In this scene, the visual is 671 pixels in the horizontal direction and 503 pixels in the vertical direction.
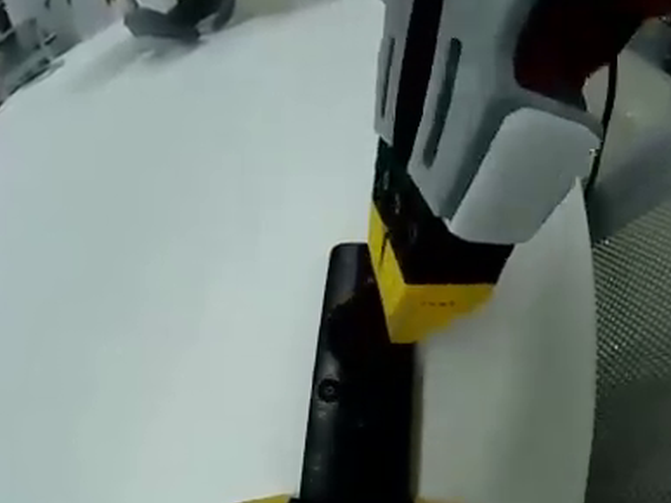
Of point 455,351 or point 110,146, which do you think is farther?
point 110,146

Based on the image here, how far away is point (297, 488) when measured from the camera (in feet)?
0.374

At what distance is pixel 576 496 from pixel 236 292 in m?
0.177

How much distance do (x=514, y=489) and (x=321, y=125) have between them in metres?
0.241

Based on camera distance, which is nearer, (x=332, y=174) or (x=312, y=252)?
(x=312, y=252)

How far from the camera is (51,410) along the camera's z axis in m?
0.136

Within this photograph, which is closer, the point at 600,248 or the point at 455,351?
the point at 455,351

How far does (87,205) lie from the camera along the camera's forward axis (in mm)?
227

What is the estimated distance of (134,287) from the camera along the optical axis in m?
0.177

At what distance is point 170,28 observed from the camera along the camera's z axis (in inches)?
14.94

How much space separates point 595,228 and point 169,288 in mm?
246

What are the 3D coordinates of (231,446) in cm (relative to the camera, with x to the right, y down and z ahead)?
(-4.2, 7.5, 12.5)

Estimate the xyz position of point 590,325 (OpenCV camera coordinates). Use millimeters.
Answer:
(122, 30, 142)

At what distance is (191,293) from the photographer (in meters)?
0.171

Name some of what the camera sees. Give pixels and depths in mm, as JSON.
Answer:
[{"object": "black remote control", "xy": [349, 427], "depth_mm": 110}, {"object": "white round table", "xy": [97, 254], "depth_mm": 196}]

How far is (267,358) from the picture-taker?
5.81 inches

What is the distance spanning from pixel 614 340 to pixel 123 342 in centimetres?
24.5

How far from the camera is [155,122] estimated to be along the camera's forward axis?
0.939 feet
